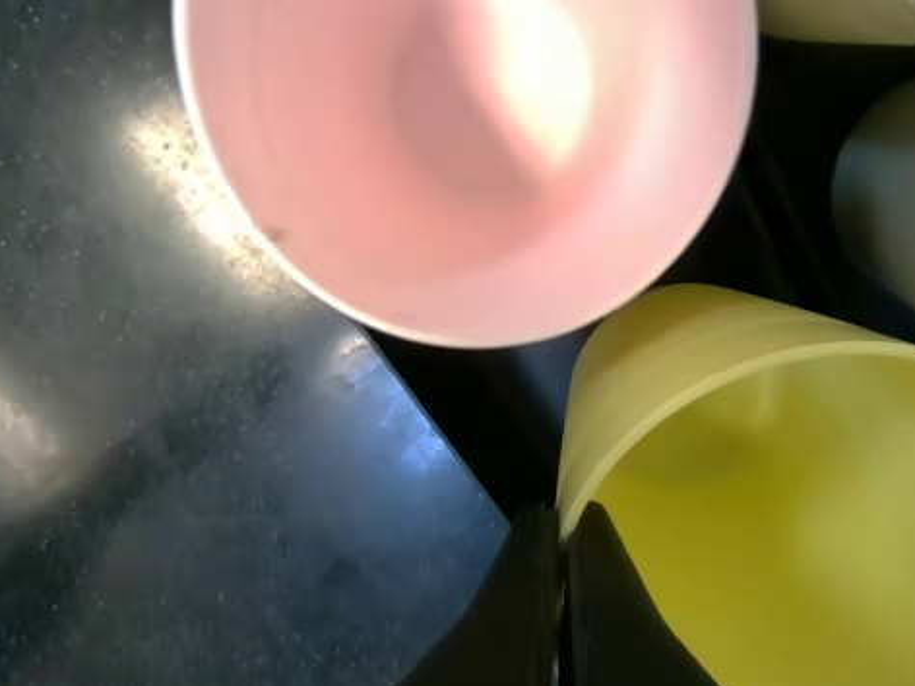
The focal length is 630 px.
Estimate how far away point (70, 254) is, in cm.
16.9
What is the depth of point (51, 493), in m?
0.189
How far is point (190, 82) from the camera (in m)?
0.075
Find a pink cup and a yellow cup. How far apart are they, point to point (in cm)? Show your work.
Pink cup: pixel (473, 148), depth: about 14.9 cm
Yellow cup: pixel (832, 477), depth: about 13.7 cm
Offset across the image: about 11.0 cm
Depth offset = 14.9 - 13.7 = 1.2 cm
Straight-line distance = sqrt(offset across the image^2 + depth offset^2) = sqrt(11.0^2 + 1.2^2) = 11.1 cm
